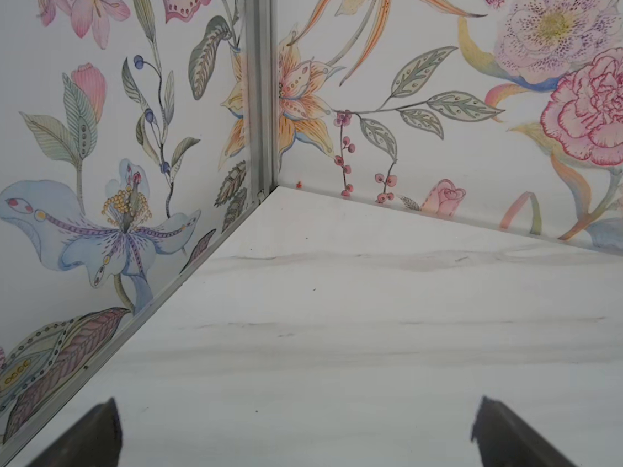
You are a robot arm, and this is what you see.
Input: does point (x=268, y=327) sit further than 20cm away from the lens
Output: yes
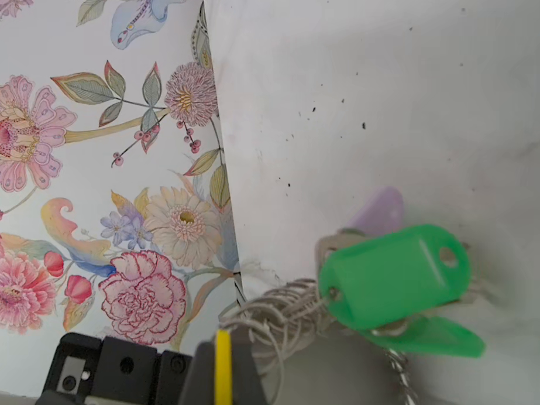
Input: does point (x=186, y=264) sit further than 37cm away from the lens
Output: yes
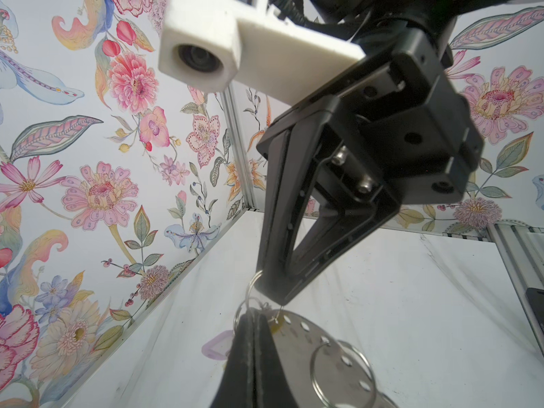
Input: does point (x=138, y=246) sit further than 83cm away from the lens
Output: no
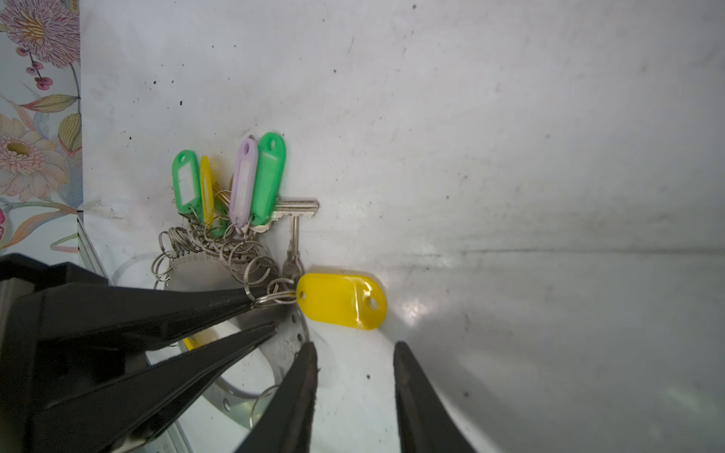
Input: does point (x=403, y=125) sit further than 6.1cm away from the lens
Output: yes
